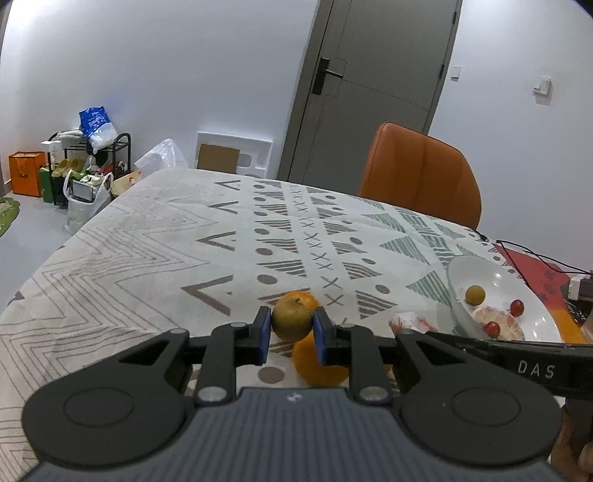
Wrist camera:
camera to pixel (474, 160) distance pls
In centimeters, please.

112.7 cm.

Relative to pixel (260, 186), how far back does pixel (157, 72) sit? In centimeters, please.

80.6 cm.

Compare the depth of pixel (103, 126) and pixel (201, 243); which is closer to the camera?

Pixel (201, 243).

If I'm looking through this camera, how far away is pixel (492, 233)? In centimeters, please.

99.4 cm.

